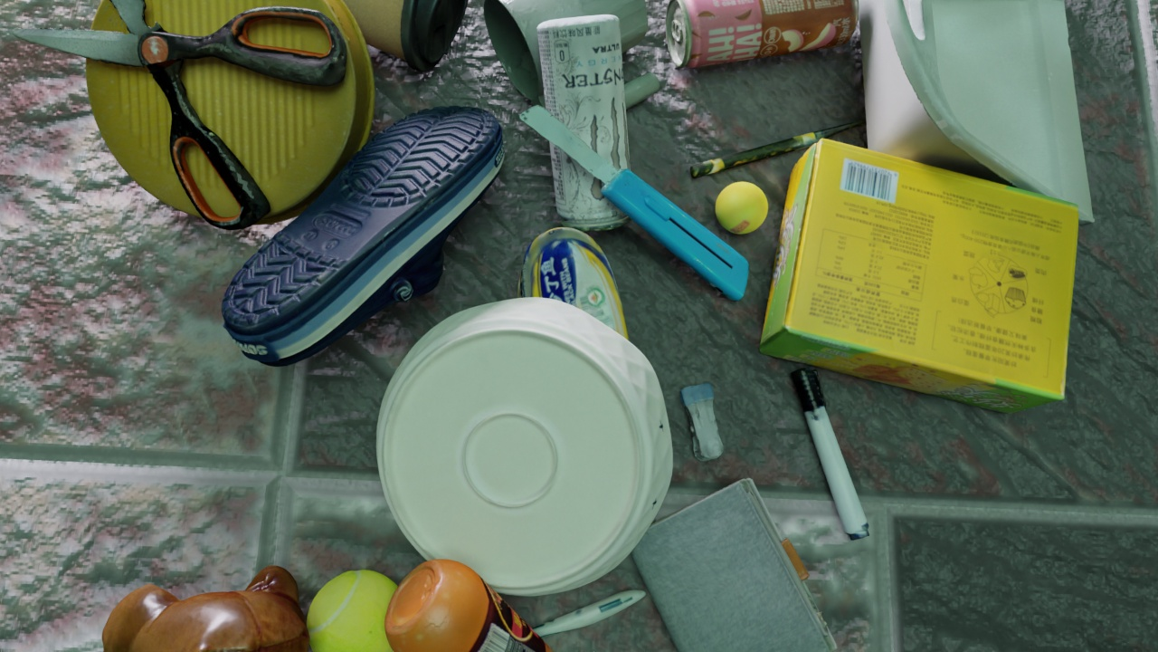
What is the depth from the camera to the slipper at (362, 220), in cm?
57.8
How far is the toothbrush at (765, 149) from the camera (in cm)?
67.9
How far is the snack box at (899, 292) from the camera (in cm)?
62.9
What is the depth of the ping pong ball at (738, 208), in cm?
64.6
